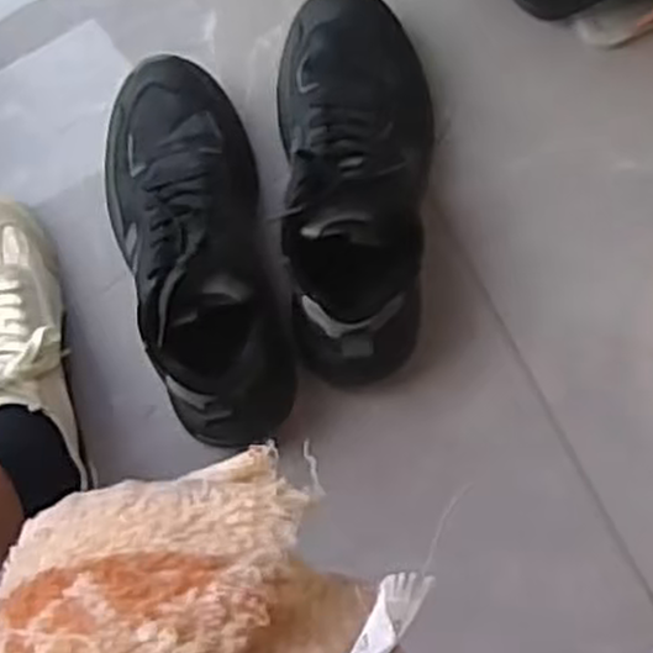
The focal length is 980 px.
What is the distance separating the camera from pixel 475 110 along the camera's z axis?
0.80 m

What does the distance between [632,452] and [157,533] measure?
68.4cm

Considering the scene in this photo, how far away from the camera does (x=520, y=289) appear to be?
2.633 ft

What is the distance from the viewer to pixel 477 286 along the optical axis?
0.80 metres

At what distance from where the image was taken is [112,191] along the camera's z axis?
0.77 m

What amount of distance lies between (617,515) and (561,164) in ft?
0.94

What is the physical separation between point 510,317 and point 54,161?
396 millimetres

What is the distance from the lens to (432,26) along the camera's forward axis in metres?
0.79

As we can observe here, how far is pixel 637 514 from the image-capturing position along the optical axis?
784 millimetres

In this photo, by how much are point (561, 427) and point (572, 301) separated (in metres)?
0.10

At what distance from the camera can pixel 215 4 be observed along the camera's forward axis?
0.81m

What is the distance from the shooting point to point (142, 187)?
2.378ft

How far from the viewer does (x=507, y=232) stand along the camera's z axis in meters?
0.80

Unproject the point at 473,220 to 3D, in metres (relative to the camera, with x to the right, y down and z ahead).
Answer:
(0.119, -0.087, 0.798)

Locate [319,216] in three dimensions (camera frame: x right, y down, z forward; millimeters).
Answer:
(-6, -79, 697)

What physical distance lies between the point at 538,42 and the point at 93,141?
0.37 meters

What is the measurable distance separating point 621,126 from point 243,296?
34.8 cm

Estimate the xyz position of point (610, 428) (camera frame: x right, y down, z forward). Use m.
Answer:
(0.227, 0.081, 0.794)
